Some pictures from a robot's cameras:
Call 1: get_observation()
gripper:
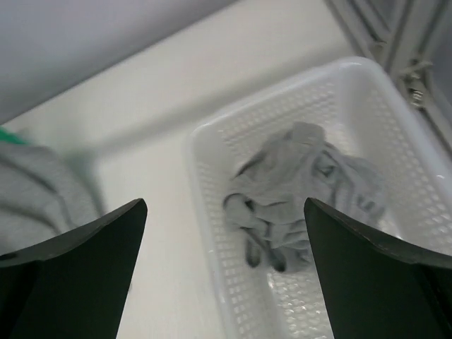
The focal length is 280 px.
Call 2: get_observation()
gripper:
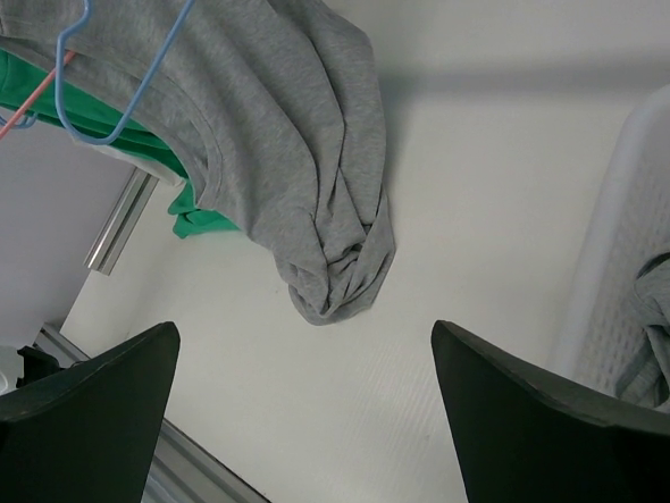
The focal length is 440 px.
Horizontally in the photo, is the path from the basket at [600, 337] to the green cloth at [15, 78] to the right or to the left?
left
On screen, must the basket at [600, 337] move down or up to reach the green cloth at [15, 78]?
up
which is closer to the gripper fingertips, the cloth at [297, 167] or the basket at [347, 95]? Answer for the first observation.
the cloth
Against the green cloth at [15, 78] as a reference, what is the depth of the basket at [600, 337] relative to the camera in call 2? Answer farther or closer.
closer
